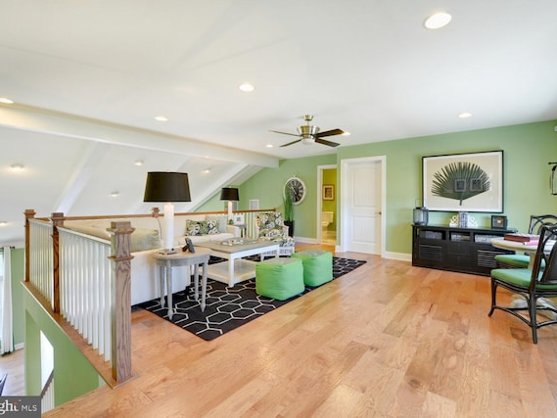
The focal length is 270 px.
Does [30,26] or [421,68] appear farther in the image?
[421,68]

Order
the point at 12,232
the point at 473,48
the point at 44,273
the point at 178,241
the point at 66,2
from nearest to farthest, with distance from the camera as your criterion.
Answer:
1. the point at 66,2
2. the point at 473,48
3. the point at 44,273
4. the point at 178,241
5. the point at 12,232

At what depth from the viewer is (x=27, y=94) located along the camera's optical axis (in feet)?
10.4

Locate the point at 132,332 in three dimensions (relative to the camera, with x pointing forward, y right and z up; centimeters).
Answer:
(244, -129, -109)

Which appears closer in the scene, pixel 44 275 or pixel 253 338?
pixel 253 338

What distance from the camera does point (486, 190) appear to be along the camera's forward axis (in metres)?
4.28

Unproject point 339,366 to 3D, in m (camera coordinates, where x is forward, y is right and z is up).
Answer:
(1.87, 0.43, -1.10)

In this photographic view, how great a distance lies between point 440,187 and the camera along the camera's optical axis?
467 centimetres

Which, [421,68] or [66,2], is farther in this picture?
[421,68]

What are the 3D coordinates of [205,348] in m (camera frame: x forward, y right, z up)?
(2.15, -0.57, -1.10)

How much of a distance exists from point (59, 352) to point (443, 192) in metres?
5.55

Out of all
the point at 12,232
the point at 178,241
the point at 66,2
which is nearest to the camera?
the point at 66,2

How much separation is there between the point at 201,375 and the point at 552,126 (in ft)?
17.8

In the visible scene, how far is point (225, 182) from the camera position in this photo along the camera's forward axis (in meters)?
7.79

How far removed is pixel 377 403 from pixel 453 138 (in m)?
4.56

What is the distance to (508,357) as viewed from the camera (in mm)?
1940

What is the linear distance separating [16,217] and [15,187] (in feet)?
3.93

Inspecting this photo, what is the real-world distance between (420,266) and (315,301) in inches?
98.2

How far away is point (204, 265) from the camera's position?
2.89 meters

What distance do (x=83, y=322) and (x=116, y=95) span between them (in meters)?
2.43

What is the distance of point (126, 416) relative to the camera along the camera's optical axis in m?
1.48

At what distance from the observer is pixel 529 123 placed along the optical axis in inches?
156

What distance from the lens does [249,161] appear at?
6.77 meters
